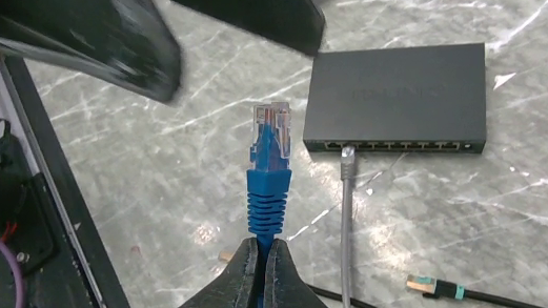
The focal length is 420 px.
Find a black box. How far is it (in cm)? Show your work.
Location: (393, 100)
Edges: (308, 98), (485, 98)
Size in the image = 485 - 308 = 177 px
Actual size ≈ 15.7 cm
Depth = focal length * actual size / size in the image = 420 * 15.7 / 177 = 37.3 cm
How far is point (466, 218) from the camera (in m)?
0.348
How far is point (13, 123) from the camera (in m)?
0.550
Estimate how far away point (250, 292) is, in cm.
9.5
